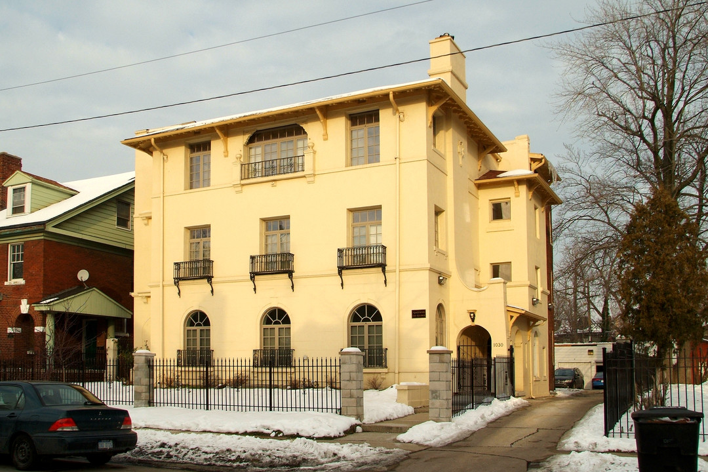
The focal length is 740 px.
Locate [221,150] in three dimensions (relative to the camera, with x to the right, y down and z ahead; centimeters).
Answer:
(-529, -343, 2969)

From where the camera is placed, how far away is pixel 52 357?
87.8 feet

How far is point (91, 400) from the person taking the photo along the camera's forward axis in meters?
14.0

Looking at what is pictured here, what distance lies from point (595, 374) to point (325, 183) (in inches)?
1143

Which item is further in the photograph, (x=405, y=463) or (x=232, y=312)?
(x=232, y=312)

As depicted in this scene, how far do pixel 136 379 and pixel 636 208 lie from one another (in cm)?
1420

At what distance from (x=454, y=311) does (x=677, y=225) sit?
34.5 feet

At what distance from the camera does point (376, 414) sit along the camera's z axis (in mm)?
18000

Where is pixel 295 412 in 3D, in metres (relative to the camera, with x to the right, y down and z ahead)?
(-1.42, 4.33, 18.17)

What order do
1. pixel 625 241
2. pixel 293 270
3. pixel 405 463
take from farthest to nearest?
pixel 293 270, pixel 625 241, pixel 405 463

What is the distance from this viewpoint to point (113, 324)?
113 feet

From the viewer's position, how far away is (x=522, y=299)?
2841cm

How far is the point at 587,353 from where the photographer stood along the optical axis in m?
50.1

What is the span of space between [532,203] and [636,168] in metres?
4.64

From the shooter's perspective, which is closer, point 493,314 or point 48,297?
point 493,314

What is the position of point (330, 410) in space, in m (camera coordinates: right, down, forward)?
(-0.58, 4.39, 18.62)

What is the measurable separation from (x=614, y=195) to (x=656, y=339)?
1418 centimetres

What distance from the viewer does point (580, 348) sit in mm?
50125

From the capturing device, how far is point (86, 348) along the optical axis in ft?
110

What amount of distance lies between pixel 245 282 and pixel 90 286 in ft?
30.7

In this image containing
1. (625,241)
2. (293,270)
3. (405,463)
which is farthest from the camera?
(293,270)

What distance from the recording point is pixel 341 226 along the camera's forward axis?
26.7 m

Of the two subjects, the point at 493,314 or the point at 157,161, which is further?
the point at 157,161
